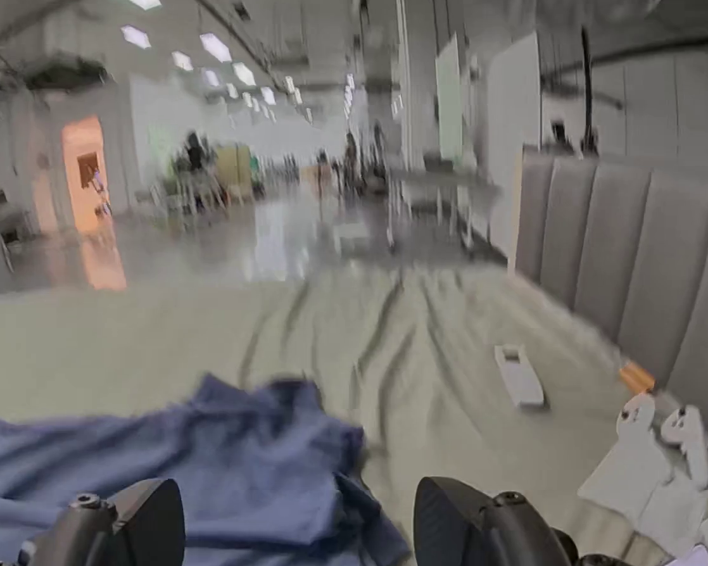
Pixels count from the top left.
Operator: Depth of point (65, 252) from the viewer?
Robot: about 4.30 m
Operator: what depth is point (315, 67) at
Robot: about 6.94 m
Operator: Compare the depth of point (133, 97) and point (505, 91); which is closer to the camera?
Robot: point (505, 91)
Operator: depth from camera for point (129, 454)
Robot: about 0.33 m
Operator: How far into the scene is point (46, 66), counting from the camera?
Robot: about 4.07 m
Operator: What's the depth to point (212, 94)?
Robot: about 6.66 m
